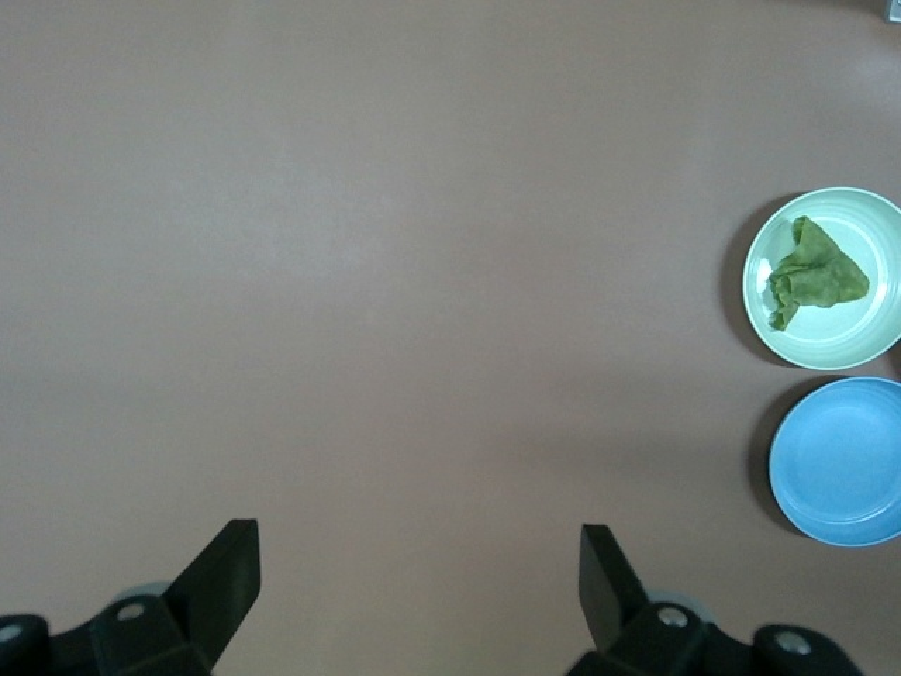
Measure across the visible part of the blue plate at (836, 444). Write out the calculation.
Actual size ≈ 18.8 cm
Opposite edges: (835, 382), (835, 544)
Apparent size = 544 - 382 = 162 px
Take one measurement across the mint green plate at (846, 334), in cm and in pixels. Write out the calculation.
Actual size ≈ 19.8 cm
Opposite edges: (822, 189), (822, 369)
Apparent size = 369 - 189 = 180 px
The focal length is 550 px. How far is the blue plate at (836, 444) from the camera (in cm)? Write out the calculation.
Distance from the camera = focal length × actual size / apparent size = 550 × 18.8 / 162 = 63.8 cm
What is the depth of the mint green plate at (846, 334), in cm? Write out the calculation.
Distance from the camera = focal length × actual size / apparent size = 550 × 19.8 / 180 = 60.5 cm
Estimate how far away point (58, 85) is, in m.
0.602
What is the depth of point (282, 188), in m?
0.611
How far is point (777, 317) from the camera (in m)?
0.611
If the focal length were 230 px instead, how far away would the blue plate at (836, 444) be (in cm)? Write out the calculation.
Distance from the camera = focal length × actual size / apparent size = 230 × 18.8 / 162 = 26.7 cm
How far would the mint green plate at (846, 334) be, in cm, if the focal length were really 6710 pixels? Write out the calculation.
Distance from the camera = focal length × actual size / apparent size = 6710 × 19.8 / 180 = 738.1 cm
